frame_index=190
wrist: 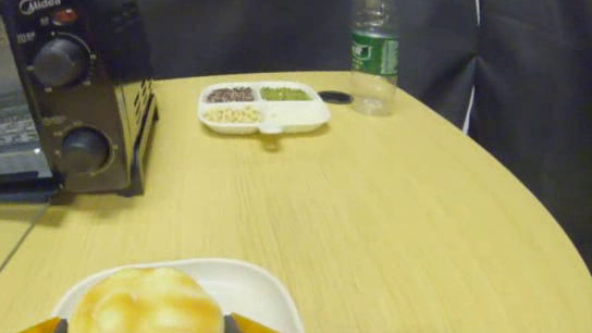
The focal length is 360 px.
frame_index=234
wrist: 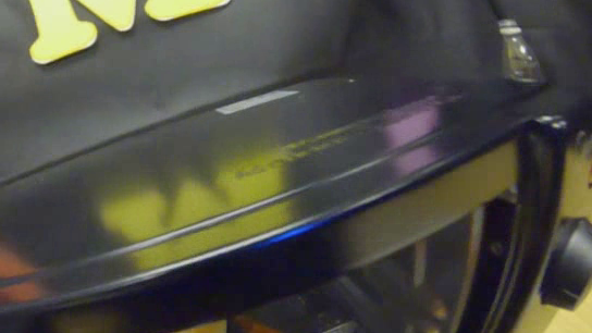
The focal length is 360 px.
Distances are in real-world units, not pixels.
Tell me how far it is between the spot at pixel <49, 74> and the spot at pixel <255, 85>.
32.6 centimeters.
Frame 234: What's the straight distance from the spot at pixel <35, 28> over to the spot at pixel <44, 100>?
14.2 centimeters.
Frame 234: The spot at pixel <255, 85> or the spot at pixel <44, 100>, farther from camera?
The spot at pixel <255, 85>.
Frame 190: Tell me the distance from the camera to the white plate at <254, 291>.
20.4 centimeters.
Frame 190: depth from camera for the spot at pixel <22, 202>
22.8 centimeters.
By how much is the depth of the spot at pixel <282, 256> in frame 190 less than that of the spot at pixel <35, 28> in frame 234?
16.1 centimeters.
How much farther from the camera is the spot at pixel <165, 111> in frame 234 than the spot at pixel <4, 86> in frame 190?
15.8 centimeters.
